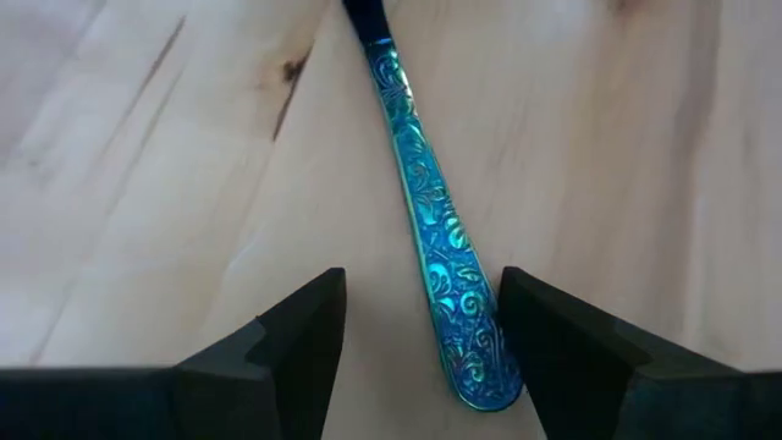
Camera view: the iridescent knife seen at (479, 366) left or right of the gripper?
Right, that's it.

